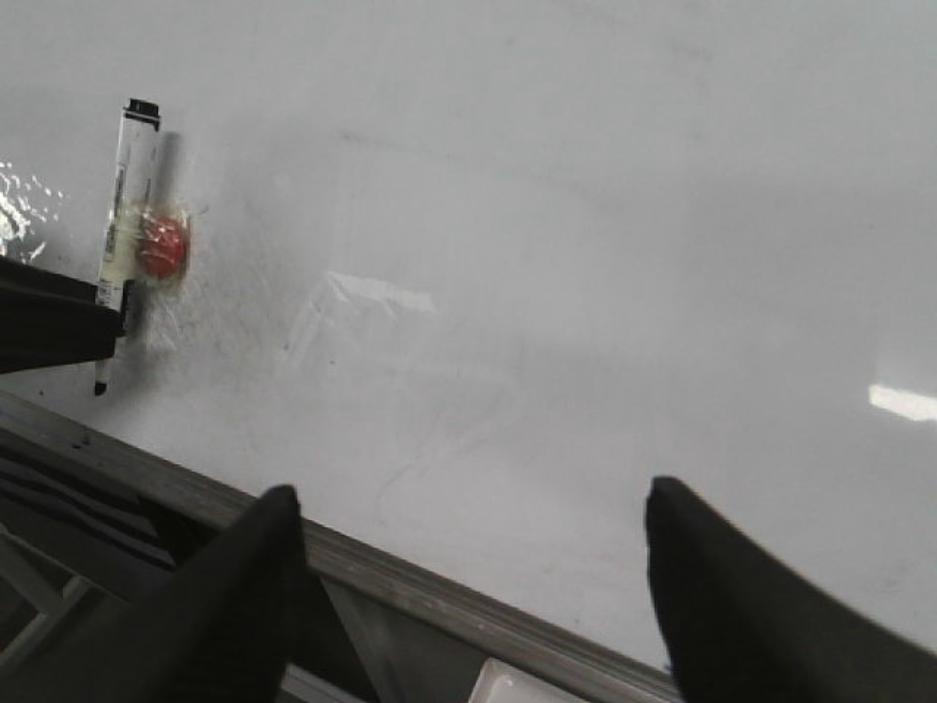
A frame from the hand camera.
Is the whiteboard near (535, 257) sitting left or right of the fingertips? Answer: right
Is the marker sitting left or right of the fingertips? Answer: left
wrist view, fingers at the marker, up or down? Answer: up
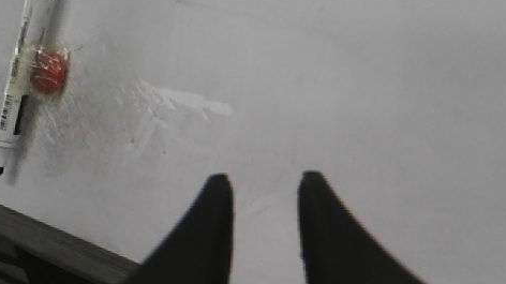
Is the marker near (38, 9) sitting left or right of the fingertips? Answer: left
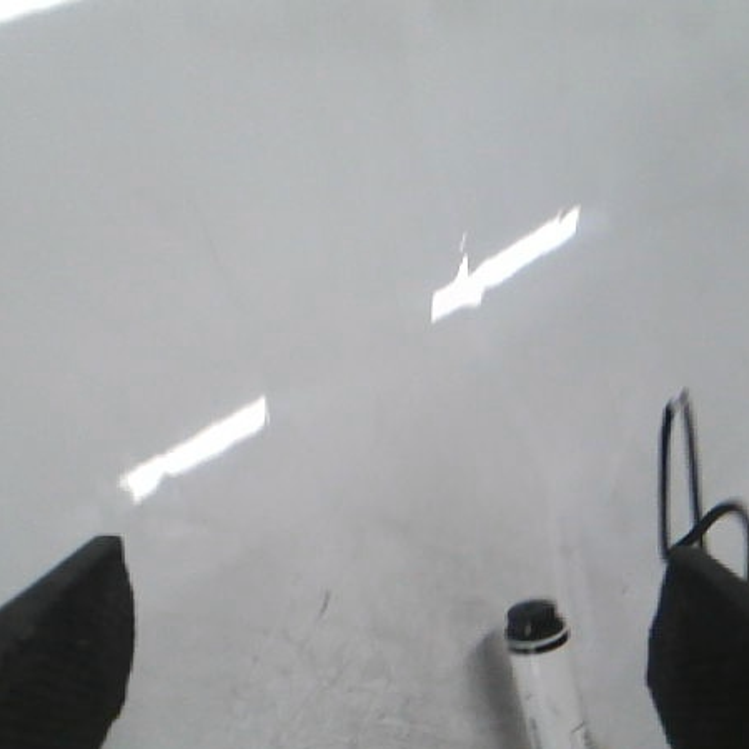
Is the marker sitting left or right of the fingertips? Answer: right
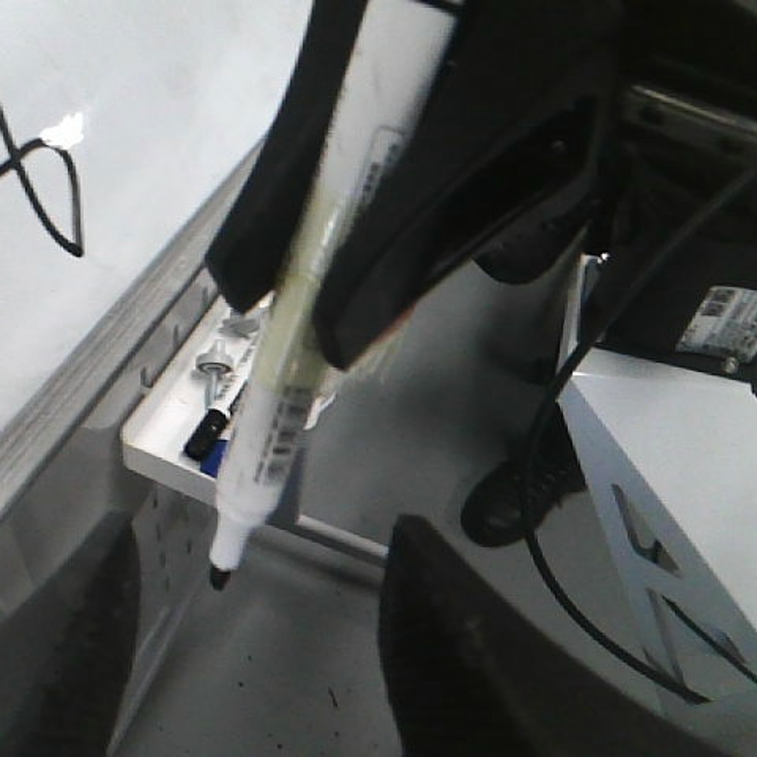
Is the marker near (402, 38) sitting left or right of the fingertips? Answer: right
